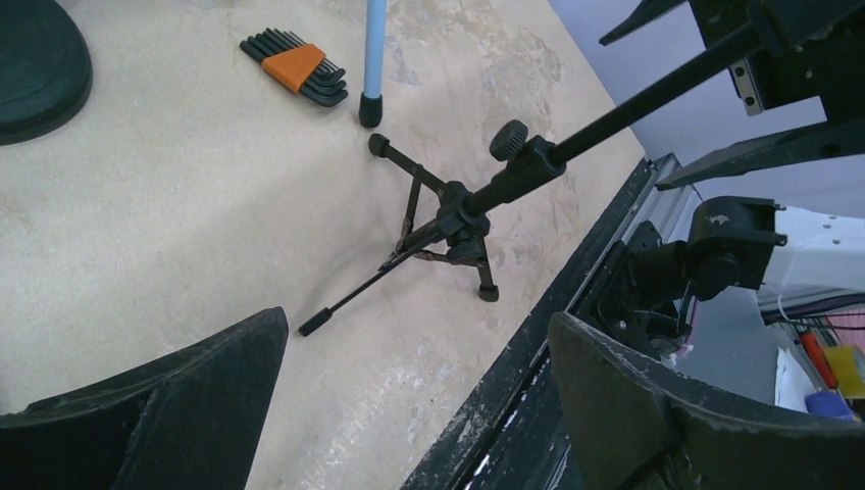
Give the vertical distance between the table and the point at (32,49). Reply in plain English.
Relative to the table, the height of the point at (32,49) is 1.8 centimeters.
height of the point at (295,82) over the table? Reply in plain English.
Relative to the table, the height of the point at (295,82) is 1.6 centimeters.
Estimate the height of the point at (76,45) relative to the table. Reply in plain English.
Relative to the table, the height of the point at (76,45) is 1.6 centimeters.
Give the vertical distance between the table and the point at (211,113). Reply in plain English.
Relative to the table, the height of the point at (211,113) is 0.0 centimeters.
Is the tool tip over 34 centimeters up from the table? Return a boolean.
False.
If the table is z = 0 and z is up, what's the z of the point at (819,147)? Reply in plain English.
Relative to the table, the height of the point at (819,147) is 23.9 centimeters.
